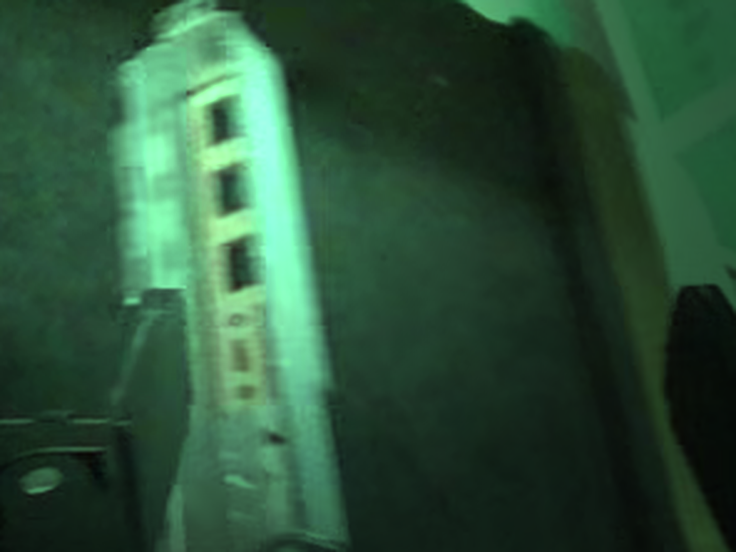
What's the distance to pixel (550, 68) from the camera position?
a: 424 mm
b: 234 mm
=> a
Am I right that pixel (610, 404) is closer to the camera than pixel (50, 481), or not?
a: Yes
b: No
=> b
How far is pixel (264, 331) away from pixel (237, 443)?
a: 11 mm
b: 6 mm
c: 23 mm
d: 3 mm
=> c
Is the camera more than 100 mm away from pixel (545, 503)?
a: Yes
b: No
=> a
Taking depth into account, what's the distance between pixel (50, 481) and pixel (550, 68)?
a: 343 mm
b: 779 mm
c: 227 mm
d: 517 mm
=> a
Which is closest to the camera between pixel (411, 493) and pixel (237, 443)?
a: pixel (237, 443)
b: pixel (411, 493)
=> a
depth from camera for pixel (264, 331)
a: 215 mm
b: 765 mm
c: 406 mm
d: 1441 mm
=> a
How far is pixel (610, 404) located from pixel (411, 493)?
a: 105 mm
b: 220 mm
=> a
